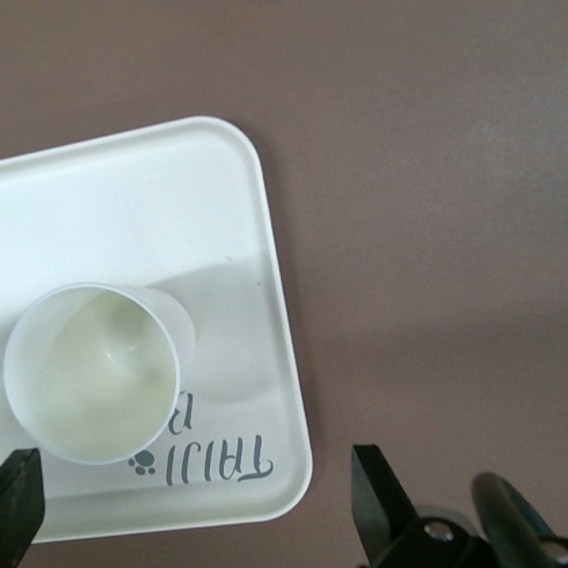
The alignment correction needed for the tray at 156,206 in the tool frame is 2.9 cm left and 7.6 cm up.
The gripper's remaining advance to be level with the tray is 13.8 cm.
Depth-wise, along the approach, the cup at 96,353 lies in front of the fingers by 13.3 cm.
